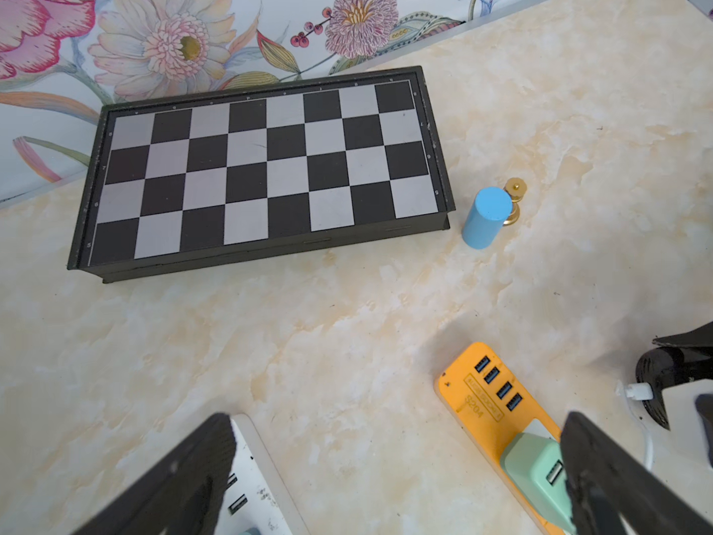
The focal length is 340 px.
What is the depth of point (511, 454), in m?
0.211
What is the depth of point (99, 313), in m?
0.294
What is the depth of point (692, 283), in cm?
30.3
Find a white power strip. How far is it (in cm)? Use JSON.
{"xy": [257, 504], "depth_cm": 22.3}
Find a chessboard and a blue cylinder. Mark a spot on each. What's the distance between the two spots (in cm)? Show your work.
Chessboard: pixel (227, 176), depth: about 30.0 cm
Blue cylinder: pixel (492, 207), depth: about 26.6 cm
Gap across the image: about 22.7 cm
Depth gap = 30.0 - 26.6 = 3.4 cm
Straight-line distance = sqrt(gap across the image^2 + depth gap^2) = sqrt(22.7^2 + 3.4^2) = 23.0 cm
